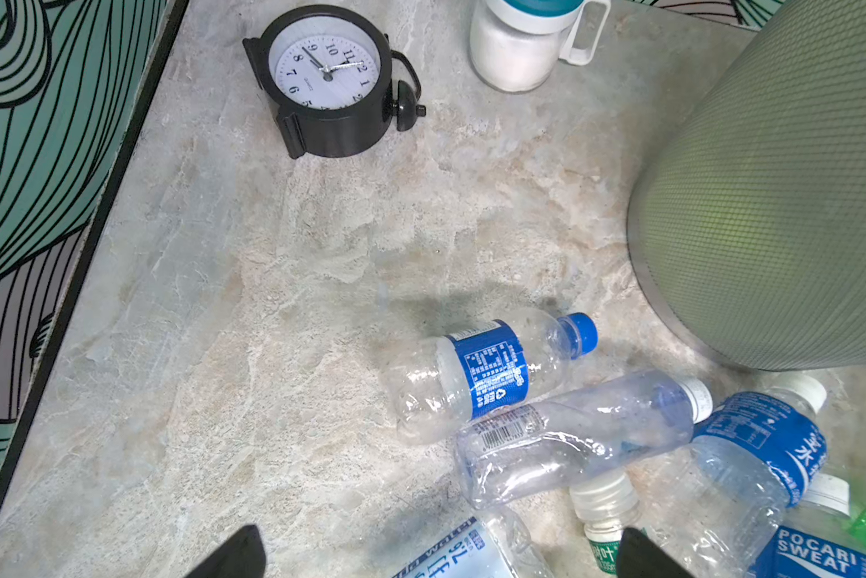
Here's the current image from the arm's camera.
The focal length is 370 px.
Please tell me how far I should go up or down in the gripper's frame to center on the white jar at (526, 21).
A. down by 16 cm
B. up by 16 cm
B
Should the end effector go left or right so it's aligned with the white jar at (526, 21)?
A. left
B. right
B
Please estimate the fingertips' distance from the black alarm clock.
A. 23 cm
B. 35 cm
B
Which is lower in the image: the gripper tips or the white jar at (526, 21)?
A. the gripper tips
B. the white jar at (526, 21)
A
